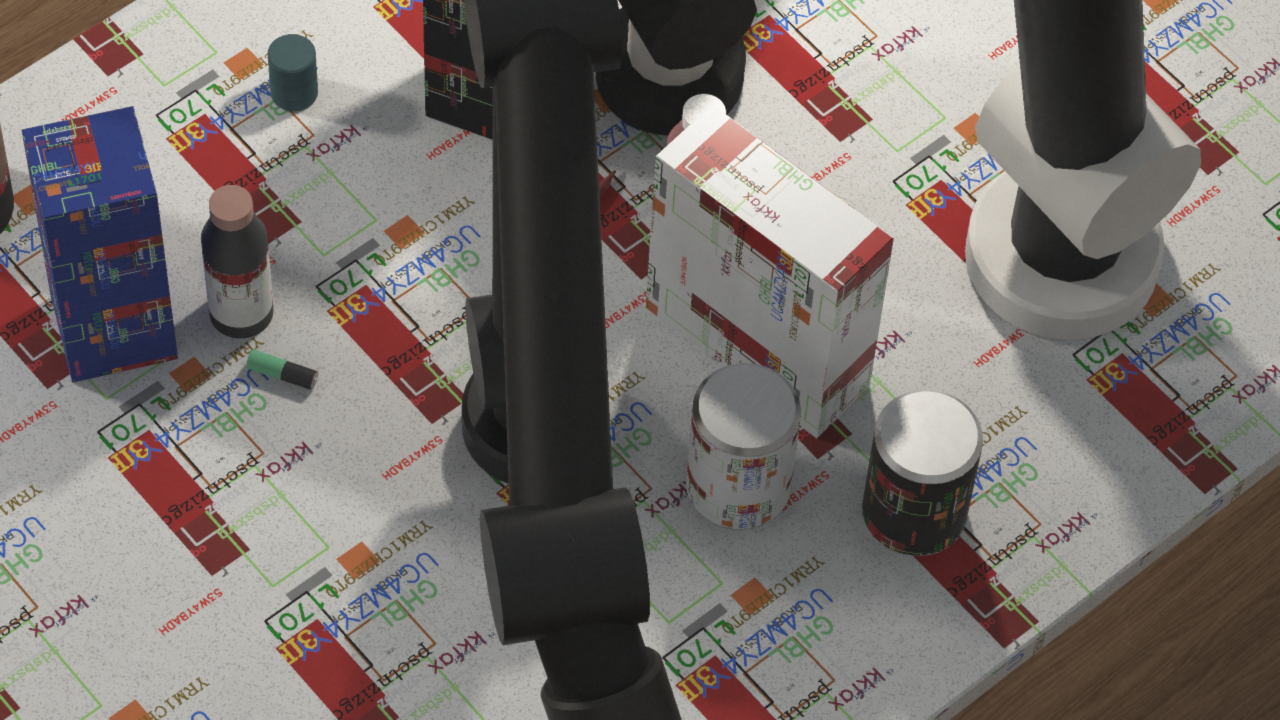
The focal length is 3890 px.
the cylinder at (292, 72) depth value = 2.9 m
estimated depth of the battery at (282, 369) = 2.8 m
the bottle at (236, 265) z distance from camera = 2.7 m
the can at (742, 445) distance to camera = 2.6 m
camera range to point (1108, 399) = 2.8 m
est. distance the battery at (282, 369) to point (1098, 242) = 0.6 m
